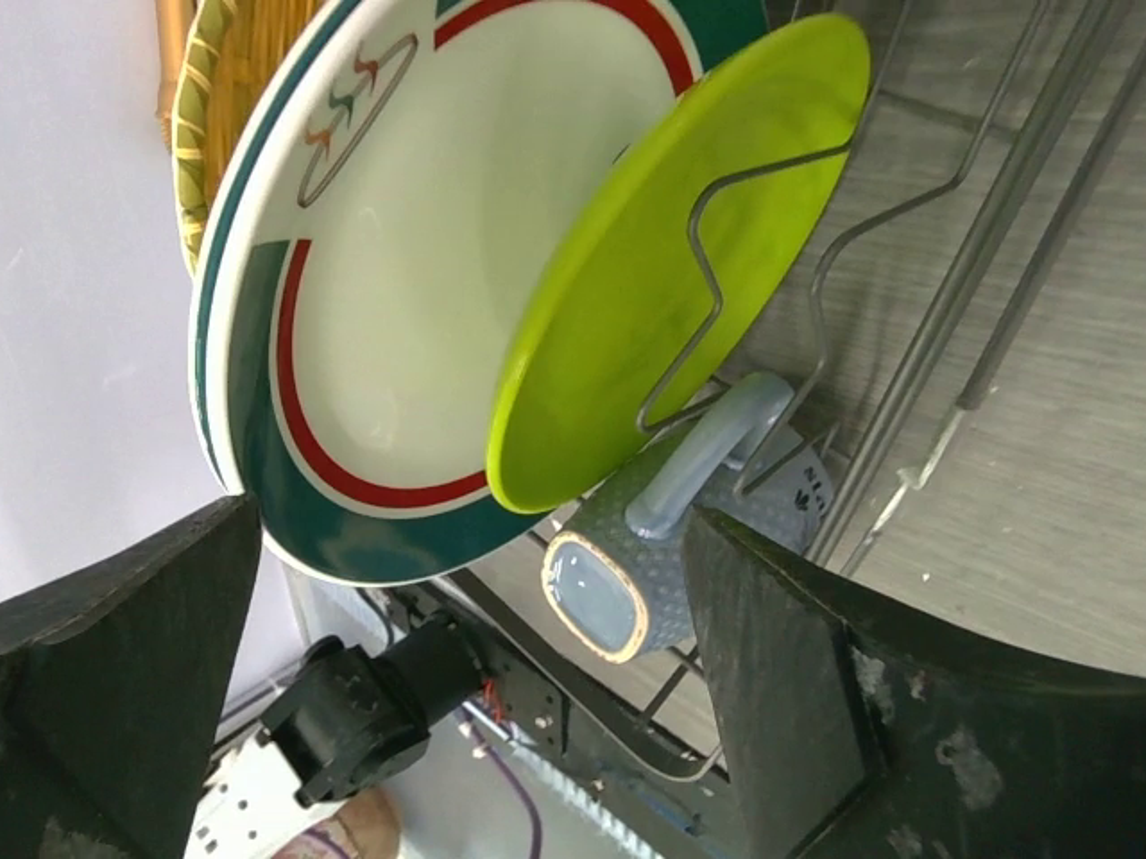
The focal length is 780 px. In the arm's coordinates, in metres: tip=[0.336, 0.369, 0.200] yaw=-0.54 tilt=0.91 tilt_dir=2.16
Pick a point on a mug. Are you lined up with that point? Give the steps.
Mug: pixel (611, 577)
Going straight down, the gripper lands at: (895, 300)
Offset right in the image ≈ -0.016 m
Offset up in the image ≈ -0.064 m
Image right, in the arm's axes = (cos(yaw), sin(yaw)) = (cos(-0.54), sin(-0.54)) = (0.858, -0.514)
Image up, in the arm's axes = (-sin(yaw), cos(yaw)) = (0.514, 0.858)
Move = offset right × image right + offset up × image up = -0.016 × (0.858, -0.514) + (-0.064) × (0.514, 0.858) = (-0.047, -0.047) m
New position = tip + move = (0.336, 0.369) + (-0.047, -0.047) = (0.289, 0.322) m
Length of the move = √((-0.047)² + (-0.047)²) = 0.066 m
Lined up (within 0.02 m)? 0.066 ≥ 0.02, so no
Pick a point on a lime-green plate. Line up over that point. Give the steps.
Lime-green plate: pixel (620, 303)
Going straight down, the gripper lands at: (895, 300)
Offset right in the image ≈ -0.020 m
Offset up in the image ≈ 0.022 m
Image right, in the arm's axes = (cos(yaw), sin(yaw)) = (cos(-0.54), sin(-0.54)) = (0.858, -0.514)
Image up, in the arm's axes = (-sin(yaw), cos(yaw)) = (0.514, 0.858)
Move = offset right × image right + offset up × image up = -0.020 × (0.858, -0.514) + 0.022 × (0.514, 0.858) = (-0.006, 0.029) m
New position = tip + move = (0.336, 0.369) + (-0.006, 0.029) = (0.330, 0.398) m
Length of the move = √((-0.006)² + 0.029²) = 0.030 m
Already lined up (within 0.02 m)? 0.030 ≥ 0.02, so no
